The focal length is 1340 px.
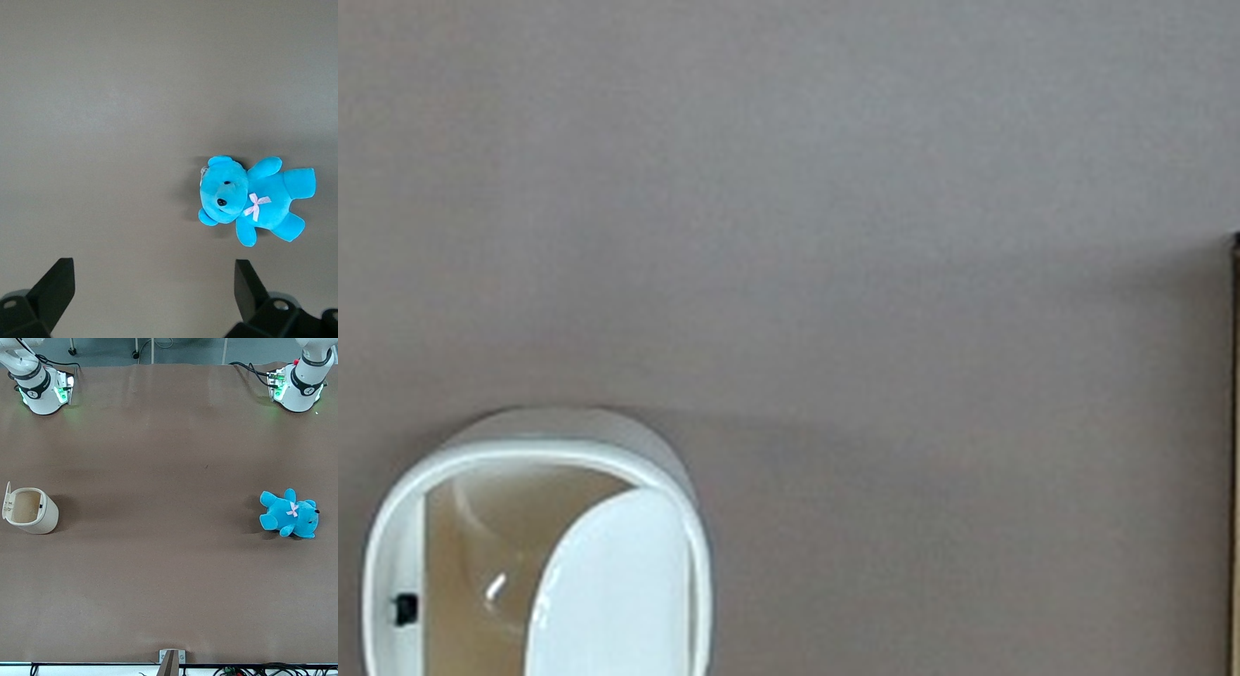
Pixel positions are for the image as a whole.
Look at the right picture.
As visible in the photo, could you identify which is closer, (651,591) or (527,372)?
(651,591)

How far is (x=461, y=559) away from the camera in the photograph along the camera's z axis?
0.62m

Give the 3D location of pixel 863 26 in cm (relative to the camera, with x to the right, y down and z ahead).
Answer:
(3.5, -14.9, 63.2)

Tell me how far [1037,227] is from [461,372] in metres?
0.28

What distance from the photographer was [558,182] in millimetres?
629

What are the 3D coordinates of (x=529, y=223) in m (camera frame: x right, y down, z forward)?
(-0.124, -0.055, 0.630)

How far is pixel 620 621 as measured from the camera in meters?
0.51

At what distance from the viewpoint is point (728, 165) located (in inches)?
24.96

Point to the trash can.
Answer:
[454, 604]

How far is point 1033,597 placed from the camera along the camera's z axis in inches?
26.13

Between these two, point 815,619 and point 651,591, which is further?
point 815,619

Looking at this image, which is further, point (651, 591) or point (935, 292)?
point (935, 292)

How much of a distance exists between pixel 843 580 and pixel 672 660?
0.16m

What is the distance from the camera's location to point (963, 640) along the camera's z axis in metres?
0.66

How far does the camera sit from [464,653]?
60.6 centimetres

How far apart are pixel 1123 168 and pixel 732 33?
19.7 cm

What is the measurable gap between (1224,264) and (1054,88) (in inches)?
4.63

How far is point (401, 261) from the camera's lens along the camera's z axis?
24.70 inches
